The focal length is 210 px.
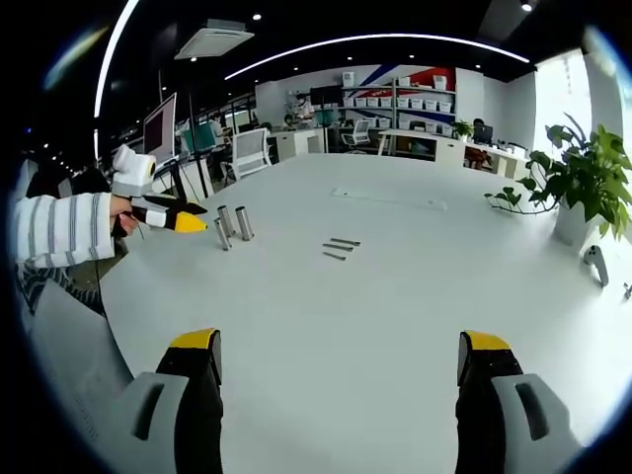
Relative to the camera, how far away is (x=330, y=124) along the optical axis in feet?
12.416

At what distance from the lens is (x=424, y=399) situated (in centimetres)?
13.5

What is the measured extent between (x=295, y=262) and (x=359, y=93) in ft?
18.042

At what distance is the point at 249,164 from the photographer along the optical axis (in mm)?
2182

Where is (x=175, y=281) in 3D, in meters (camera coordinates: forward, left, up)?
(0.285, 0.267, -0.069)

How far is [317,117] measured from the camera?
376.1 cm

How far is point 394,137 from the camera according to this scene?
13.890 ft

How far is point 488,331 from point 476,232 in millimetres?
242

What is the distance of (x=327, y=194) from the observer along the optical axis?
0.552 meters

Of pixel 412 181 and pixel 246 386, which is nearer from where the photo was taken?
pixel 246 386

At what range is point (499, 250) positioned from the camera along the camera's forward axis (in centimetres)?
29.9

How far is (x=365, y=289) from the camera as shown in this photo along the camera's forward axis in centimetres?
26.1

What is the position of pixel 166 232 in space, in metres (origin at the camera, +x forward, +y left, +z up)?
(0.448, 0.450, 0.025)

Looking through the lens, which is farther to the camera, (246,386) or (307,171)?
(307,171)

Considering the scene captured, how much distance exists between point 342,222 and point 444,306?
0.253 meters

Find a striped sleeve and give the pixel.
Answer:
(58,228)

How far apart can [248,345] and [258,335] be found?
0.017m

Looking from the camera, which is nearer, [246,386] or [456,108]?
[246,386]
